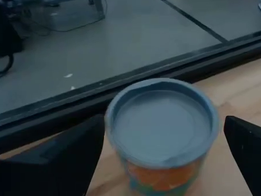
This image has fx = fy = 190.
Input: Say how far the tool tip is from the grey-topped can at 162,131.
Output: 6 mm.
